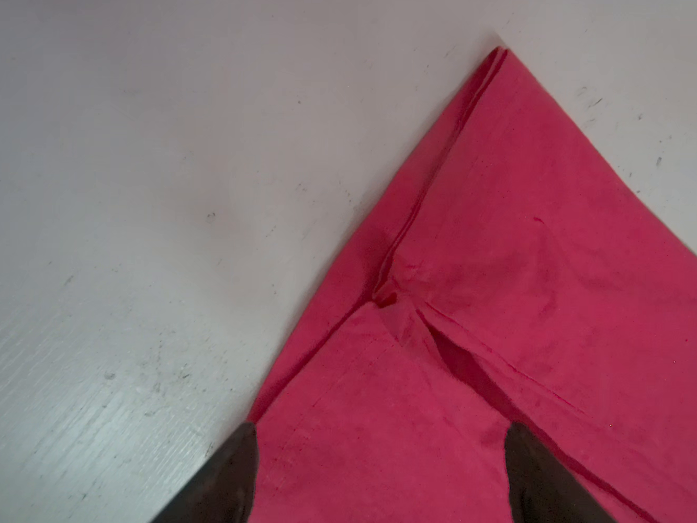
From where this photo was taken, how far away is the spot at pixel column 645, row 40?
I'd say 19.5cm.
What is the distance between the spot at pixel column 599, row 30 and the spot at pixel column 645, row 40, measured point to point?
Just about 3.6cm.
Which is farther from the spot the photo was taken from, the spot at pixel column 245, row 289 or the spot at pixel column 599, row 30?
The spot at pixel column 599, row 30 is more distant.
Which is closer to the camera if you compare the spot at pixel column 80, row 113 and the spot at pixel column 659, row 276?
Should be the spot at pixel column 80, row 113.
Tell me the distance from the camera to the spot at pixel column 523, row 327.
The camera is 17.8cm from the spot at pixel column 523, row 327.
Please tell me the depth of the spot at pixel column 180, row 331 as seen from the camera.
Estimated at 15.3cm.
